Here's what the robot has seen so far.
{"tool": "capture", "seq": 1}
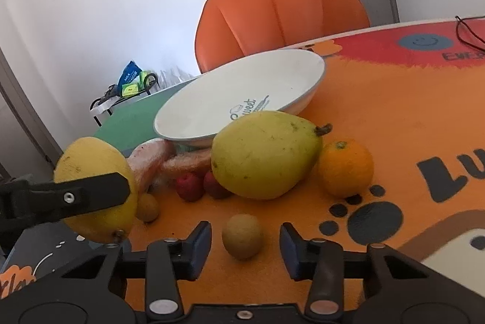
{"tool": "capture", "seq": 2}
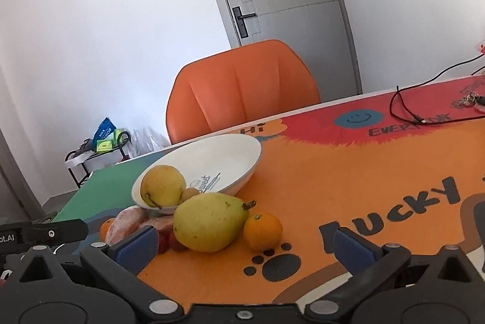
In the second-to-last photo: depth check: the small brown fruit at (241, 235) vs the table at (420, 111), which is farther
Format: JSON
{"estimate": "table"}

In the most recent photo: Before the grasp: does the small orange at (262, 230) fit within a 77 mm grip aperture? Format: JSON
{"estimate": true}

